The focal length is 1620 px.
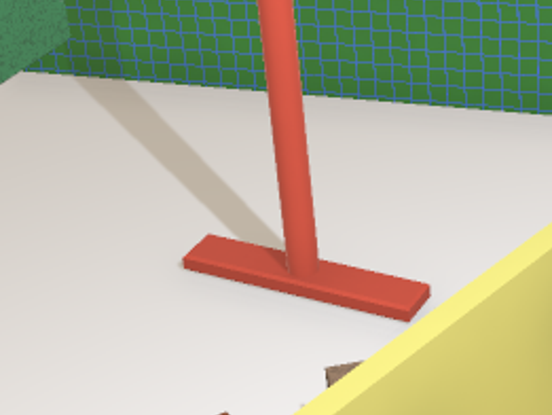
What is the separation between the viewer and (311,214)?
0.983 meters

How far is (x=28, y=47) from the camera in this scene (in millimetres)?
677

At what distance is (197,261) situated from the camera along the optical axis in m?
1.031

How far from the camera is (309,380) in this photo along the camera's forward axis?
3.052 ft

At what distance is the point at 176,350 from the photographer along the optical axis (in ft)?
3.179
